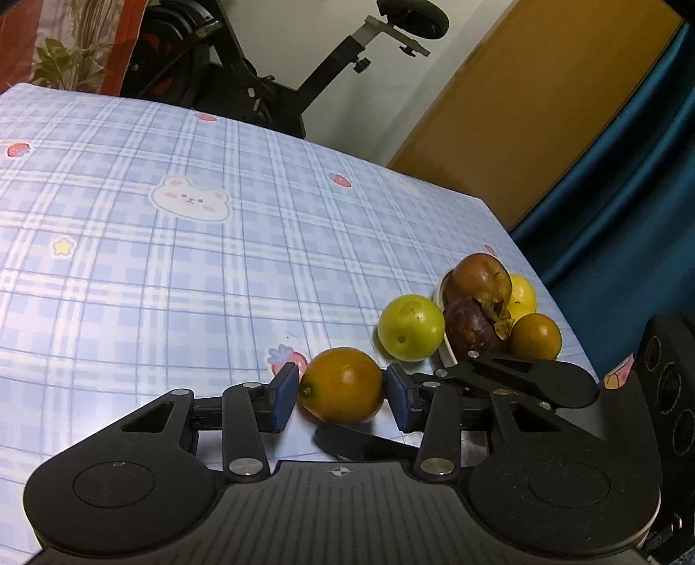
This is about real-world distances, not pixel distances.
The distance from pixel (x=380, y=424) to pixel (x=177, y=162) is 26.2 cm.
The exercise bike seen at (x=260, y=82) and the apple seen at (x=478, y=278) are 70.2 cm apart.
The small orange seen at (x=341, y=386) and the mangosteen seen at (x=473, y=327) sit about 12.2 cm from each other.
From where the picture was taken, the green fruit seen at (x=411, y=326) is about 20.8 cm away.
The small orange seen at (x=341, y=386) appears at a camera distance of 14.2 cm.
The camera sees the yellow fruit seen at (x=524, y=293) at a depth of 29.1 cm.
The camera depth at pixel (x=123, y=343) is 13.8 cm.
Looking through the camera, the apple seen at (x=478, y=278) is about 26.0 cm away.
